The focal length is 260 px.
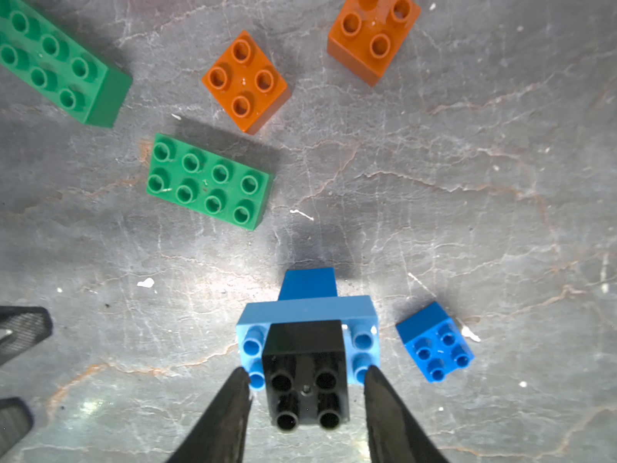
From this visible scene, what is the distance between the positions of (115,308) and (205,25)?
0.592 ft

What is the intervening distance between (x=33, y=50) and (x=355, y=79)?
0.546 ft

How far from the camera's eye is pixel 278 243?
16.7cm

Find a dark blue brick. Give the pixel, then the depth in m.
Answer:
[306,282], 0.153 m

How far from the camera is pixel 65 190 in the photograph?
164 millimetres

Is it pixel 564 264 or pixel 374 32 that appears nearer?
pixel 374 32

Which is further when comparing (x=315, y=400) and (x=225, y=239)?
(x=225, y=239)

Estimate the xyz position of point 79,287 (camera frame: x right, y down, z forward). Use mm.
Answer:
(-161, 37, 180)

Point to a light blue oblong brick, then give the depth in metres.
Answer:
(306, 313), 0.120 metres

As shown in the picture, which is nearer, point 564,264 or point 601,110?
point 601,110

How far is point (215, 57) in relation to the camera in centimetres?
14.4

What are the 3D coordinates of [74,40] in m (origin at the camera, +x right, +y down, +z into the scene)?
(-0.118, -0.089, 0.128)

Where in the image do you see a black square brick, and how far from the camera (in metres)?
(306, 401), 0.098 metres

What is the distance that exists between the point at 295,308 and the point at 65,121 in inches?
6.84

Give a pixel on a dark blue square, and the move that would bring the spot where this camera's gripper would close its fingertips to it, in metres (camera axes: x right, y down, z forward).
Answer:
(435, 346), offset (0.077, 0.015, 0.062)

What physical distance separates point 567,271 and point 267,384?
0.192 meters

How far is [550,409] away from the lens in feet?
0.613

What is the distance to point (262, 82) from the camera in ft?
0.419

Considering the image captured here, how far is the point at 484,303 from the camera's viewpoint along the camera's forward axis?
17.1 cm

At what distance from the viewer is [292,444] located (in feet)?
0.667

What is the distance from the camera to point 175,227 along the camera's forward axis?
0.548 feet
